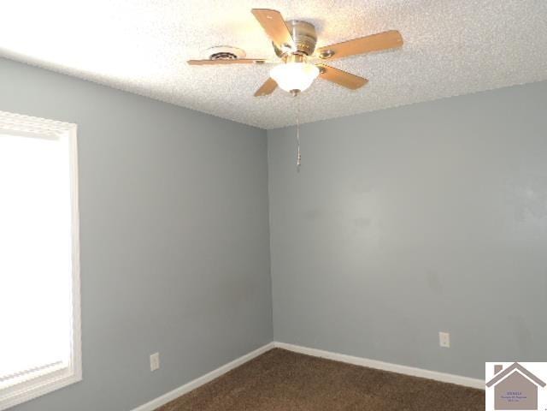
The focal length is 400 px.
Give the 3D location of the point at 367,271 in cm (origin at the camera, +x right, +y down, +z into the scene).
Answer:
(87, 61, 373)

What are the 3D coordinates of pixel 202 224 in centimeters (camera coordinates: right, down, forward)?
(-62, 17, 350)

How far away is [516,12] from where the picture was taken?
191cm

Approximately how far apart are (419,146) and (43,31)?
284cm

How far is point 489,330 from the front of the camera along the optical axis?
3.16 metres

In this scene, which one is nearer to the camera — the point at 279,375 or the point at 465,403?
the point at 465,403

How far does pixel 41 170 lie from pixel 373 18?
2.13 metres

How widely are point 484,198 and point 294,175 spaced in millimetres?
1769

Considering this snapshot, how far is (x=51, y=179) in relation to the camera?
101 inches

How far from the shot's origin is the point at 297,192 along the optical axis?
13.7 ft

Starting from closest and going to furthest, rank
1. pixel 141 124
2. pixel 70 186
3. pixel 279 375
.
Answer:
pixel 70 186 → pixel 141 124 → pixel 279 375

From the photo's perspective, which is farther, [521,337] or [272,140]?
[272,140]

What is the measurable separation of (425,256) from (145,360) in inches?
93.8

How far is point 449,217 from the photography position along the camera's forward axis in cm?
333

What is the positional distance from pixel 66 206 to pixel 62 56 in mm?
896

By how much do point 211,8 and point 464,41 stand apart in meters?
1.39

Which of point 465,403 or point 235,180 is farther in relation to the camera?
point 235,180

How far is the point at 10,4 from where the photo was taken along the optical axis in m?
1.69

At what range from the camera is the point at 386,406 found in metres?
2.98

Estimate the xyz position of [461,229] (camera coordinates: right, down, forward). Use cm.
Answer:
(153, 19, 328)

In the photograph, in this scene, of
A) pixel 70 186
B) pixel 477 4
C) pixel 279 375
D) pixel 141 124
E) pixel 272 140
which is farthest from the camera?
pixel 272 140

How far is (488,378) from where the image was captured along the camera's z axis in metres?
3.09

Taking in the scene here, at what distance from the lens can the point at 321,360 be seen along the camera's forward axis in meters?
3.88
